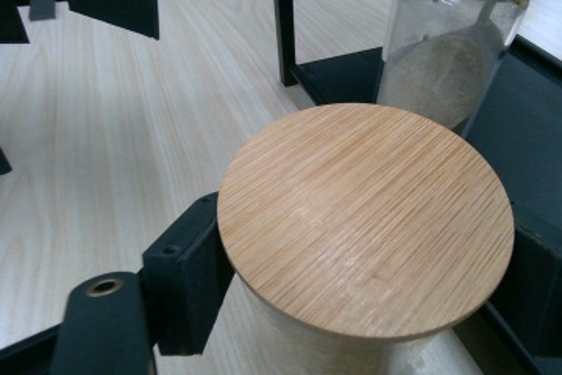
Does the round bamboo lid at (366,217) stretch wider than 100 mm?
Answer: Nope.
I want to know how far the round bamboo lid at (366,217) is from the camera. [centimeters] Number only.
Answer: 7.3
